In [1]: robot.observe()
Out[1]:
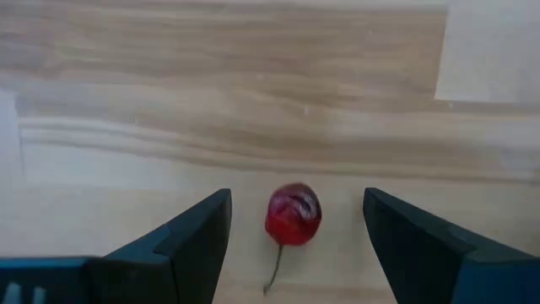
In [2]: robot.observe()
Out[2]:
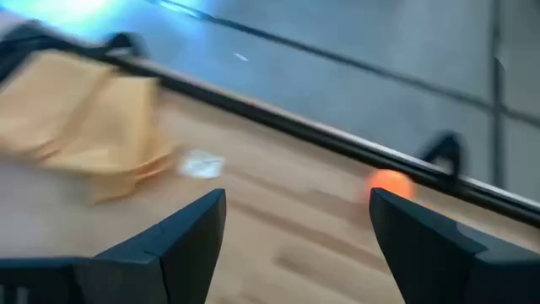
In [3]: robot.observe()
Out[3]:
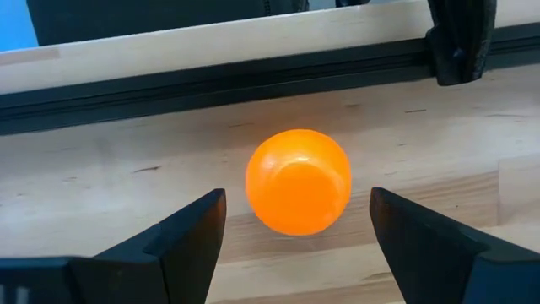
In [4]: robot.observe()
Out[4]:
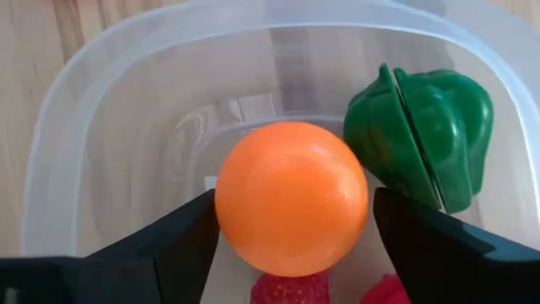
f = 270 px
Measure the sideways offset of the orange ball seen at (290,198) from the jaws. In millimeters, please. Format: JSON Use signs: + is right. {"right_mm": -6}
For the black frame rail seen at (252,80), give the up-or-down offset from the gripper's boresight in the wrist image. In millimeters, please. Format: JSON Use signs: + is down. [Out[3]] {"down_mm": -42}
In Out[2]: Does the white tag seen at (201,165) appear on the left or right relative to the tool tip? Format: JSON {"estimate": "left"}
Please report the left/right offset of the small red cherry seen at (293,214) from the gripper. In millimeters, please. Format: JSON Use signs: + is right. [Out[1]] {"right_mm": -3}
